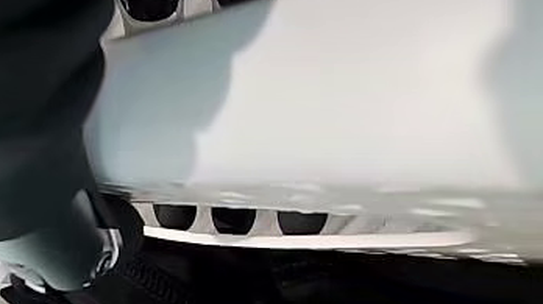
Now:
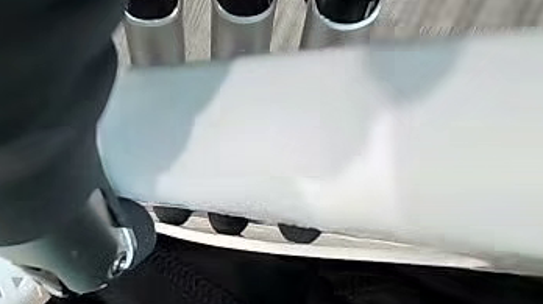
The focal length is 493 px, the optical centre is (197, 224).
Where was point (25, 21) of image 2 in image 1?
on the gripper
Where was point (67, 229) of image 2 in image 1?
on the gripper
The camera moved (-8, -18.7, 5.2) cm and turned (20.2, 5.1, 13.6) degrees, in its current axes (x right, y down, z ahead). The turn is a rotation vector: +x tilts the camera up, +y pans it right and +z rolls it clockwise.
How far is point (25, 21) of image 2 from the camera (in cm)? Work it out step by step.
Match in image 1: it moves with the camera, so can't triangulate
Estimated depth ≈ 5.1 cm
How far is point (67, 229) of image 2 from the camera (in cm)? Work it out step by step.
Match in image 1: it moves with the camera, so can't triangulate
Estimated depth ≈ 8.6 cm
